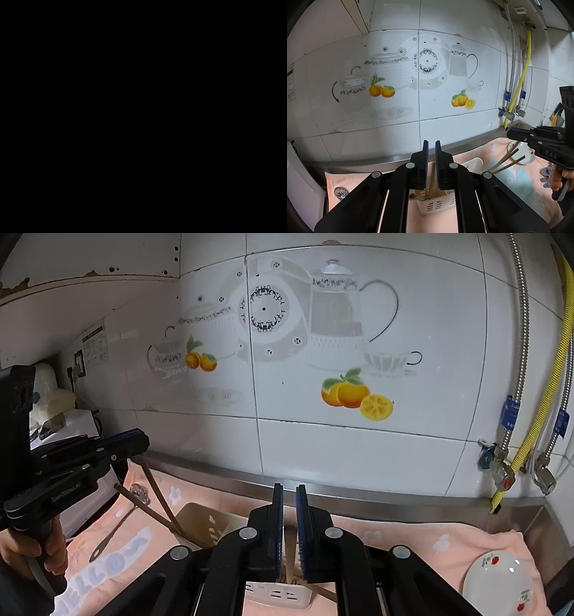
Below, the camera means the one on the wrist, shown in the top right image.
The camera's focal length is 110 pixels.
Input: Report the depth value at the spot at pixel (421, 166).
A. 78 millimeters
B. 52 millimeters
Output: A
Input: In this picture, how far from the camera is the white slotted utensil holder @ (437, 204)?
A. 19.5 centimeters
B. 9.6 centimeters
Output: A
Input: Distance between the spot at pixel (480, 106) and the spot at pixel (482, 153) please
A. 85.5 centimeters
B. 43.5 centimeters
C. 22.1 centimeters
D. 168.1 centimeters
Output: C
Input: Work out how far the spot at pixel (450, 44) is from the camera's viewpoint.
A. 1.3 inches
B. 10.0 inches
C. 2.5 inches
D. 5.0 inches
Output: B
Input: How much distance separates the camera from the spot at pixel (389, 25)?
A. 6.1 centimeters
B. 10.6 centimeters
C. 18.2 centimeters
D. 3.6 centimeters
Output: C
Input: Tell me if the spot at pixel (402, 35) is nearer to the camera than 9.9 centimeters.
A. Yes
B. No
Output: B
